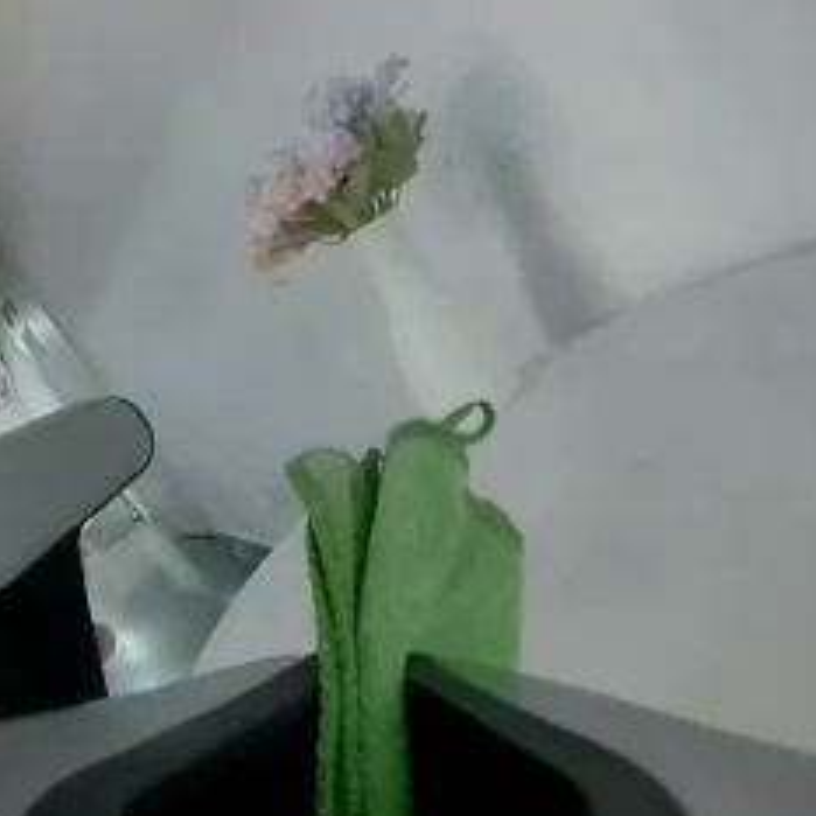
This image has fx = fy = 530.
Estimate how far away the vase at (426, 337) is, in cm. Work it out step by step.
True size ≈ 17.7 cm
Opposite edges: (357, 231), (468, 401)
Size in pixels = √((468 - 357)² + (401 - 231)²) = 203 px
Distance from the camera = focal length × true size / size in pixels = 530 × 17.7 / 203 = 46.2 cm
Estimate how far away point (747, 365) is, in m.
0.31
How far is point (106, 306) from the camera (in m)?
1.71
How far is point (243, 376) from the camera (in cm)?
132.0
